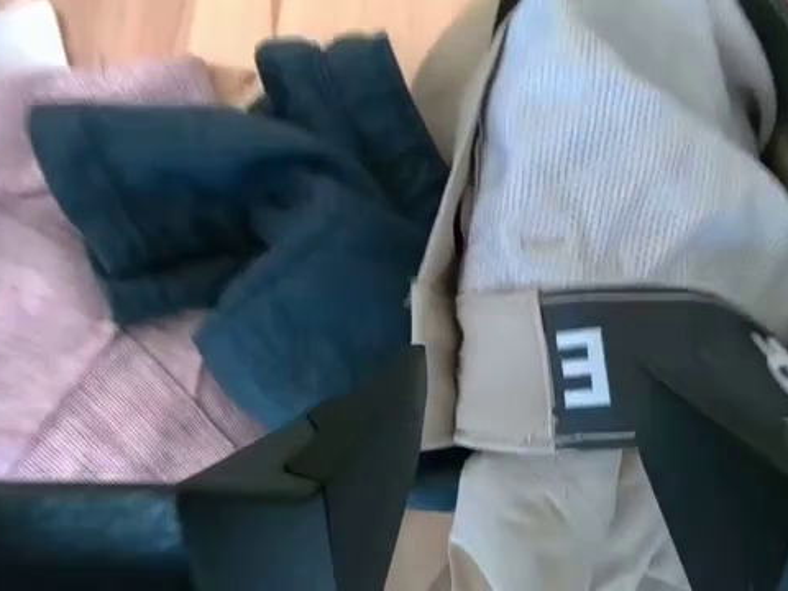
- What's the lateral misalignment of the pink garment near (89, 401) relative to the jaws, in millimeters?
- Close to 151 millimeters left.
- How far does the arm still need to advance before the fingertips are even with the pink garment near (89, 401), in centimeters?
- Still 7.1 centimeters.
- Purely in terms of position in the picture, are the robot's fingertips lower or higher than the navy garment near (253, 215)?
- The robot's fingertips are lower in the picture.
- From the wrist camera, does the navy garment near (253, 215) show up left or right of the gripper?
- My answer: left.
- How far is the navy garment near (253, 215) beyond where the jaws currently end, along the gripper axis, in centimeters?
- 11.6 centimeters more.
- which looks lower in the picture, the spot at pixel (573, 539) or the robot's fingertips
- The spot at pixel (573, 539) is lower in the picture.
